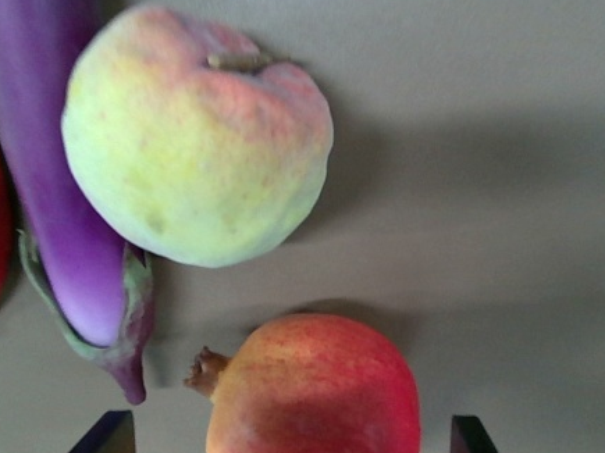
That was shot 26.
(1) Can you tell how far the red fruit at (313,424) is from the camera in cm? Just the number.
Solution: 16.2
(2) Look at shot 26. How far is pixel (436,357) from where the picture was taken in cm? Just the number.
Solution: 22.3
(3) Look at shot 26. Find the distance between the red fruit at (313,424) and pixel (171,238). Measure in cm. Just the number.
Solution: 7.0
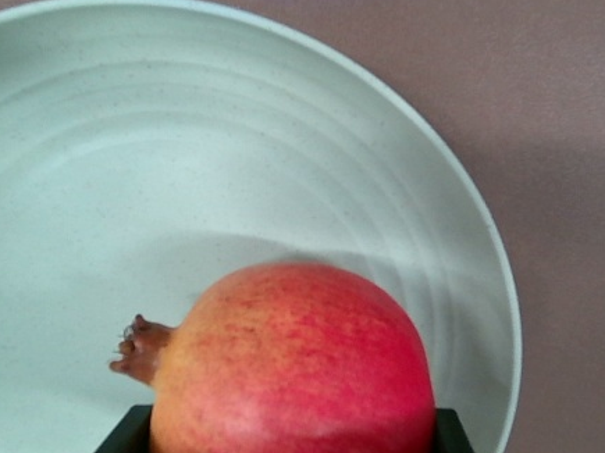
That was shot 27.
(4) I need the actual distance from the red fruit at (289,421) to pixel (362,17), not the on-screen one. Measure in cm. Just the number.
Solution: 12.0
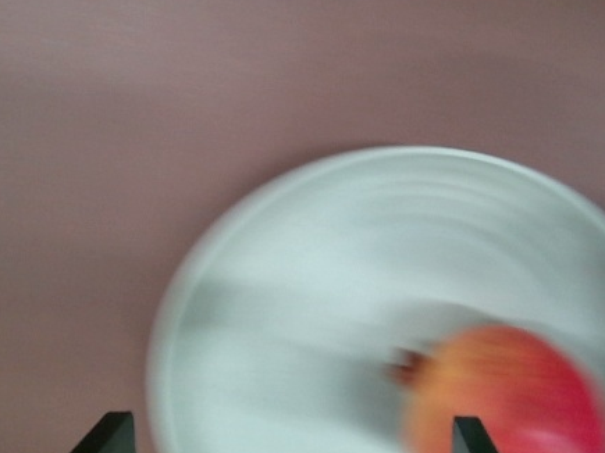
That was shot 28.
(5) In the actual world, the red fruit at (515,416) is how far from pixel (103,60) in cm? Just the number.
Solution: 22.3
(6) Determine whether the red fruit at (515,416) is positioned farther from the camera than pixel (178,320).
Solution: No.
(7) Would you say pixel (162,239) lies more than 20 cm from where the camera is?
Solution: Yes.
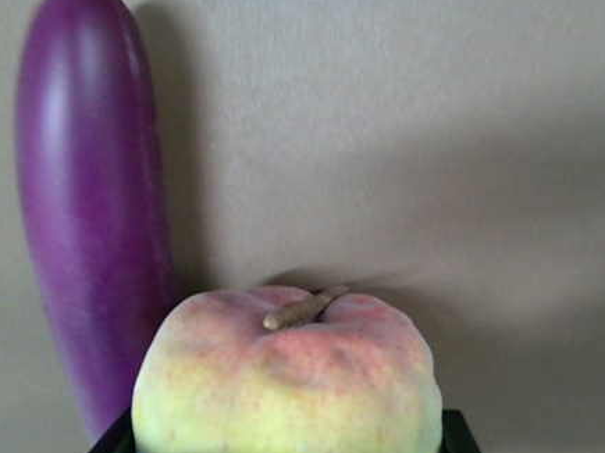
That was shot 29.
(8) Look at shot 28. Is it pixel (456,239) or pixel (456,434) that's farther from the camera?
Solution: pixel (456,239)
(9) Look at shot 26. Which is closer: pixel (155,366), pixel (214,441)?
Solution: pixel (214,441)
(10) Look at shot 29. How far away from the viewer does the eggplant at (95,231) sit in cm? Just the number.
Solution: 14.8
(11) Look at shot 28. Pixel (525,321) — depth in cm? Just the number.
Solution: 23.8
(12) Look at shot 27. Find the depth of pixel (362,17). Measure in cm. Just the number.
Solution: 16.5
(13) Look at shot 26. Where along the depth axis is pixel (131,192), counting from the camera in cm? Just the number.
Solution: 14.5
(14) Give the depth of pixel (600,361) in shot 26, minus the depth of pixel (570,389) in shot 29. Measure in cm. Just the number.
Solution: 5.6
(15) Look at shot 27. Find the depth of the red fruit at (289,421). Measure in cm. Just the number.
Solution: 11.1
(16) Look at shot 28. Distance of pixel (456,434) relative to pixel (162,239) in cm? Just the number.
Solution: 16.6
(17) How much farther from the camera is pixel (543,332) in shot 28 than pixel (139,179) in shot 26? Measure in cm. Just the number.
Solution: 9.6
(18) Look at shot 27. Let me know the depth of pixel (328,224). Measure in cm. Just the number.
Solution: 17.6
